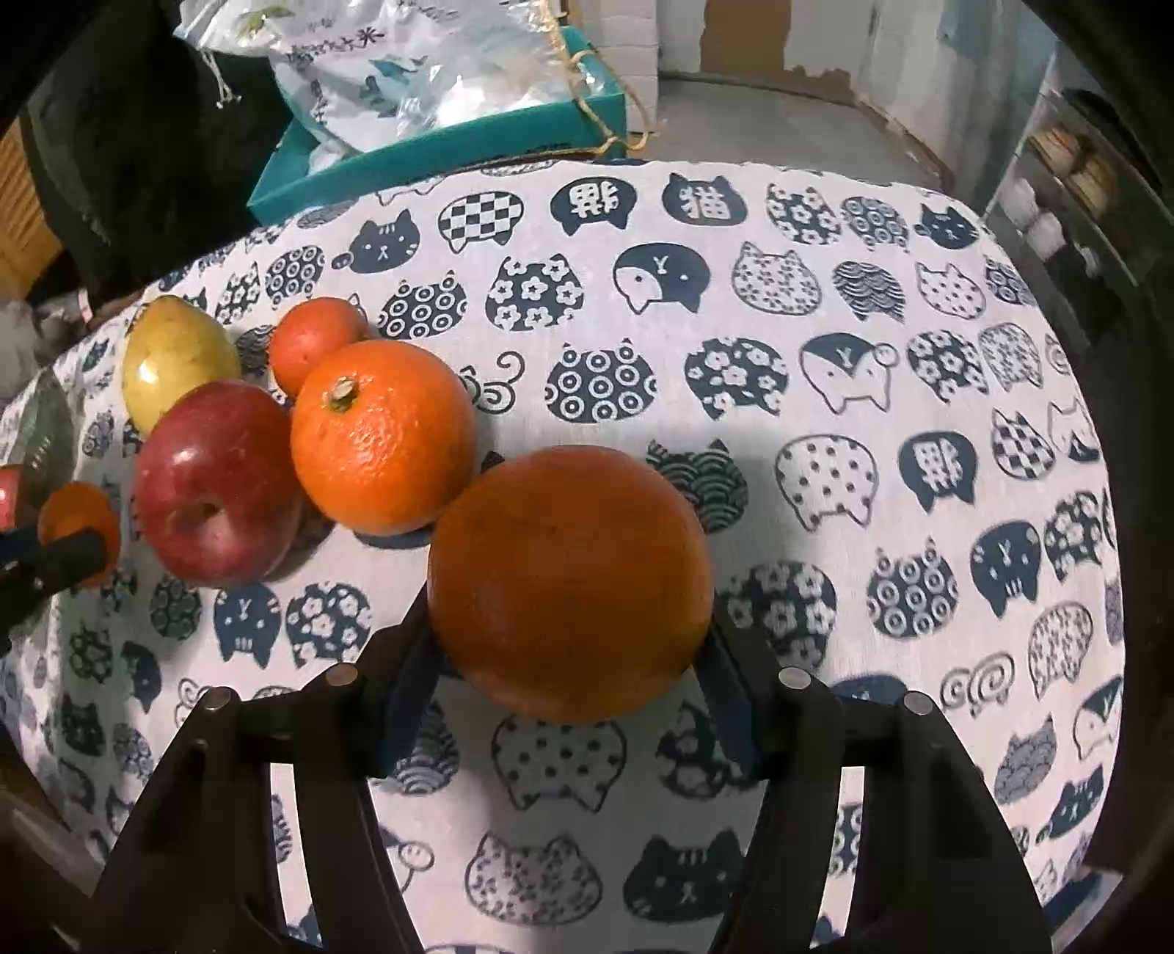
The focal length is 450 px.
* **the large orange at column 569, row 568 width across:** 2.4 inches
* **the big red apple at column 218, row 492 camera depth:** 4.4 inches
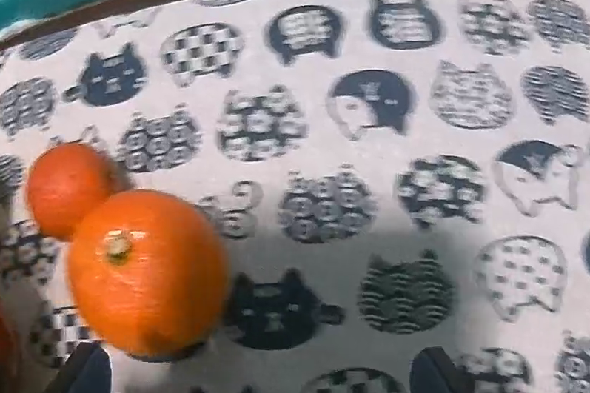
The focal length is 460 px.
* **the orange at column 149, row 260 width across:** 2.3 inches
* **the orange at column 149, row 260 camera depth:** 5.8 inches
